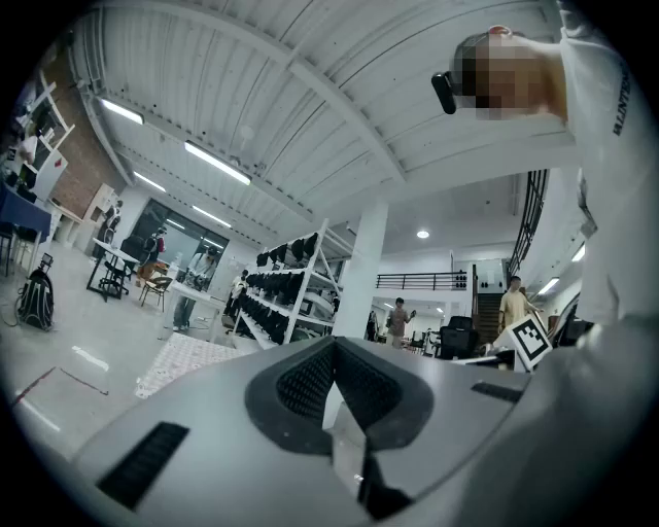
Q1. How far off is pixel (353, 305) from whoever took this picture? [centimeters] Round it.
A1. Roughly 150 centimeters.

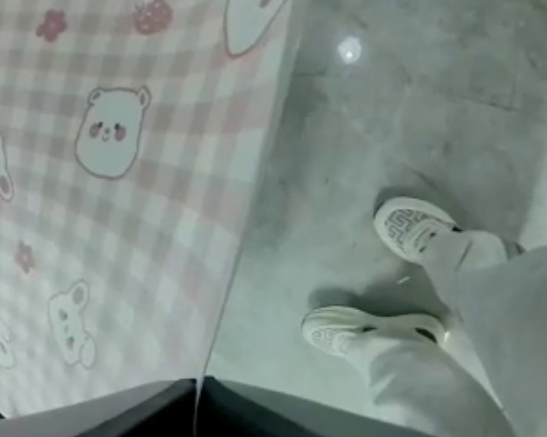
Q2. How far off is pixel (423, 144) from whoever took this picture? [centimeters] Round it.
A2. Roughly 51 centimeters.

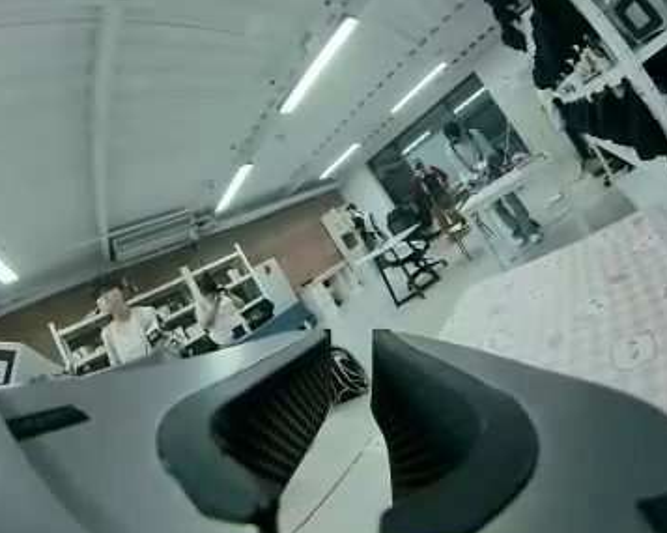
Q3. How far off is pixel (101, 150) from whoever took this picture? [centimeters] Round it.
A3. Roughly 187 centimeters.

